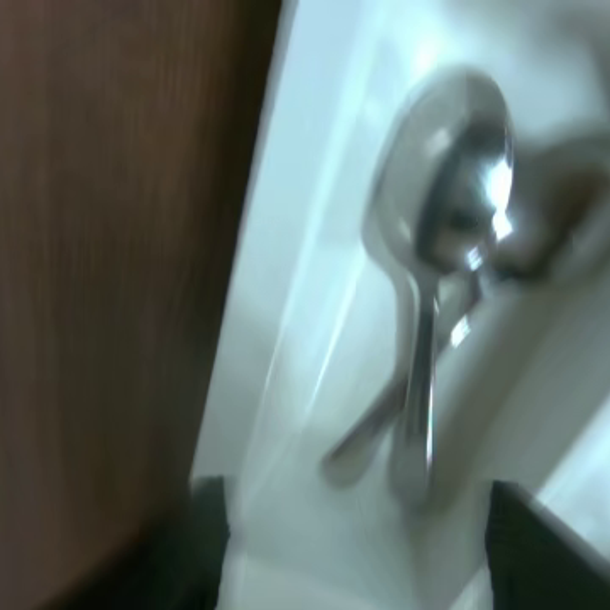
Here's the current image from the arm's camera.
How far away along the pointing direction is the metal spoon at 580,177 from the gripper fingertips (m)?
0.095 metres
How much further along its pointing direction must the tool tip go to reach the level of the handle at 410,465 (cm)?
12.4 centimetres
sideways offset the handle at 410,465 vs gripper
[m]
0.026 metres to the right
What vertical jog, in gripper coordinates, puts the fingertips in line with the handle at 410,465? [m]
0.098 metres down
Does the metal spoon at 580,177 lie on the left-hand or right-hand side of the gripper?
right
